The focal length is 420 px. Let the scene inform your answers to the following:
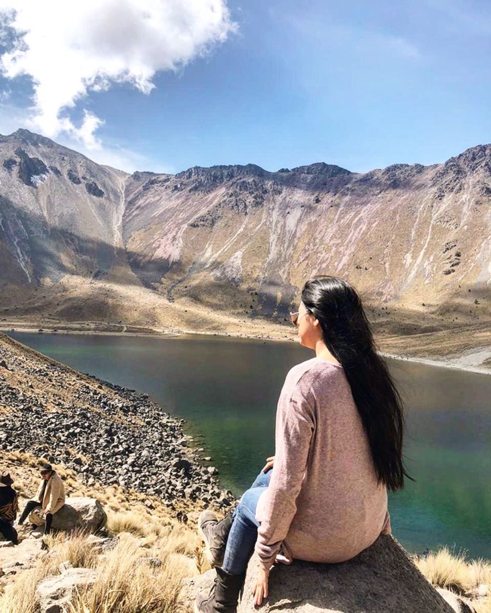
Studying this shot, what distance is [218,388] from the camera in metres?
42.1

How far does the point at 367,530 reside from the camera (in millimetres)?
2992

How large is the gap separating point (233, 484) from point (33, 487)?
35.8 ft

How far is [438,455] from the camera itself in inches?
1040

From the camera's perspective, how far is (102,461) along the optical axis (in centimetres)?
1730

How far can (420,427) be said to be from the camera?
32.2 m

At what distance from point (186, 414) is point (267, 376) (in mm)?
20136

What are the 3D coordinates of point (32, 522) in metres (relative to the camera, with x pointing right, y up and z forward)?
(-4.00, -4.06, 7.79)

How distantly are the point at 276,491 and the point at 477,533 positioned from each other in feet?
62.5

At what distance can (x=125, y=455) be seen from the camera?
762 inches

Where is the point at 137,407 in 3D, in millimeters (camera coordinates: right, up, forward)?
(-8116, -7581, 31125)

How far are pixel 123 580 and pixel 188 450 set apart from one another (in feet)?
70.8

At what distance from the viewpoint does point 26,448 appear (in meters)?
14.7

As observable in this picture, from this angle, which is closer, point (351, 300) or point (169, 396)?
point (351, 300)

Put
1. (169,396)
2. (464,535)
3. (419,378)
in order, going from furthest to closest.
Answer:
(419,378)
(169,396)
(464,535)

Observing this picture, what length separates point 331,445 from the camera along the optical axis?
108 inches

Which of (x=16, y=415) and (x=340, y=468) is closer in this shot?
(x=340, y=468)

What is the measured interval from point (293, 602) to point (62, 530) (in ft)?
20.7

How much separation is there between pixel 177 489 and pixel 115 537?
9.73 metres

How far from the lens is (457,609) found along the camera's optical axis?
141 inches

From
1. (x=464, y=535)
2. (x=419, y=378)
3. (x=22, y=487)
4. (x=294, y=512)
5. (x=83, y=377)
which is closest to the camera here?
(x=294, y=512)

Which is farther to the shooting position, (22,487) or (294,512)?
(22,487)

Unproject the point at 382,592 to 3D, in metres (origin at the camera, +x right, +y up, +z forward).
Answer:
(0.99, -2.06, 2.99)
